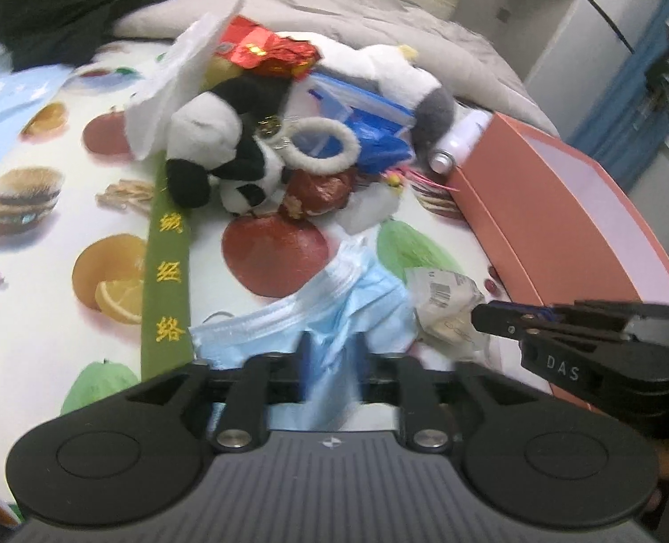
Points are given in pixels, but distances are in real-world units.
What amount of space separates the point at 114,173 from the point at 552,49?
216.0 centimetres

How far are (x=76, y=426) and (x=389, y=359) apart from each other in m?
0.094

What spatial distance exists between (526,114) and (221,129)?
89.2 centimetres

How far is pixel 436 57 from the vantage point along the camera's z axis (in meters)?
0.560

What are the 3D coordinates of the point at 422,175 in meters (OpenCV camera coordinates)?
(0.111, -0.121, 0.400)

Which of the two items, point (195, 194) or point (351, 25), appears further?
point (351, 25)

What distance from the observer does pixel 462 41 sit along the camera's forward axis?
989 millimetres

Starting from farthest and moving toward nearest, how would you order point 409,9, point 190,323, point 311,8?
point 409,9 → point 311,8 → point 190,323

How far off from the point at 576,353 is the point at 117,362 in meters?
0.239

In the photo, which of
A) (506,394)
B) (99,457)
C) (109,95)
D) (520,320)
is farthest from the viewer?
(109,95)

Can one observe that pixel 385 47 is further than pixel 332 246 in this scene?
Yes

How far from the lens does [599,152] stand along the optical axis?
1.686 meters

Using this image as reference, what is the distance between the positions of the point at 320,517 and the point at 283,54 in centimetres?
29.2

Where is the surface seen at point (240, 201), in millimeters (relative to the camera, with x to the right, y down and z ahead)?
(-73, -54, 248)

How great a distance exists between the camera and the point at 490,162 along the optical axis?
33.0 cm

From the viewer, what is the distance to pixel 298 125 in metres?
0.254

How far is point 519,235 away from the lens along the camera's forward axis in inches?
11.86

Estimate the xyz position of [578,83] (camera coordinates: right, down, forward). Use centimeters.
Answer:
(162.7, -123.0, 148.1)

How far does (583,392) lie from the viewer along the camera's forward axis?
101 mm

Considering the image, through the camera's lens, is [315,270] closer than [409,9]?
Yes

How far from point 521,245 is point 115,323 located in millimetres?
356

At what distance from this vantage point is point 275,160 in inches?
9.64

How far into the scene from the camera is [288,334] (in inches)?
6.22
